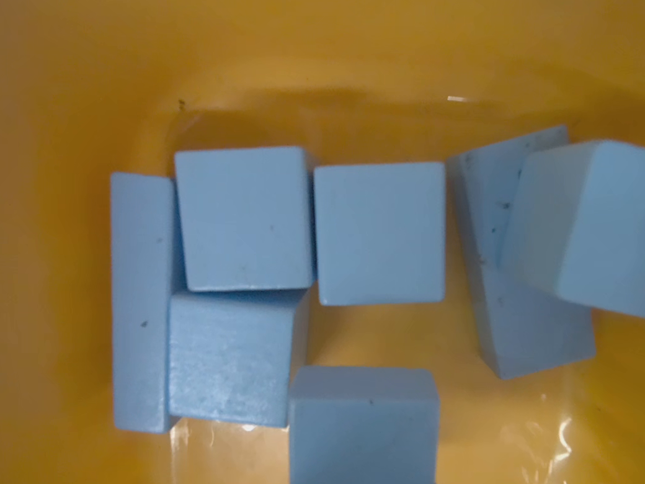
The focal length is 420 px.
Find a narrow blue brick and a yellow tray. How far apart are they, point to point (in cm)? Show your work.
Narrow blue brick: pixel (377, 203), depth ≈ 9.5 cm
Yellow tray: pixel (112, 20), depth ≈ 8.0 cm
Offset across the image ≈ 6.0 cm
Depth offset = 9.5 - 8.0 = 1.5 cm
Straight-line distance = √(offset across the image² + depth offset²) = √(6.0² + 1.5²) = 6.2 cm
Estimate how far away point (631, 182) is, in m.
0.080
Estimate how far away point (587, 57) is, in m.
0.094
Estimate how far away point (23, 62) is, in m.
0.073
